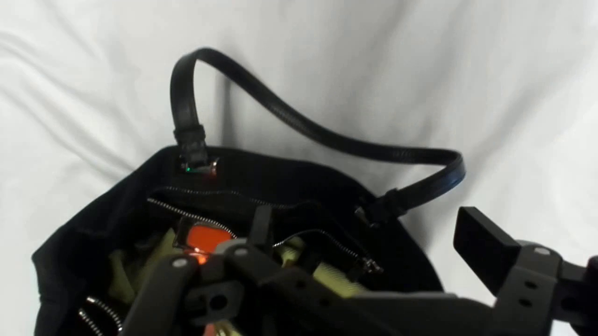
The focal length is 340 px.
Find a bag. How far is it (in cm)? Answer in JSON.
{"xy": [202, 183], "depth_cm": 23.2}
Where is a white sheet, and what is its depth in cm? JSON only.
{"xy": [461, 75], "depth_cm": 30.6}
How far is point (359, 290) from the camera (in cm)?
29.7
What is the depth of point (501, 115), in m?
0.313
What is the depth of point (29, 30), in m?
0.303
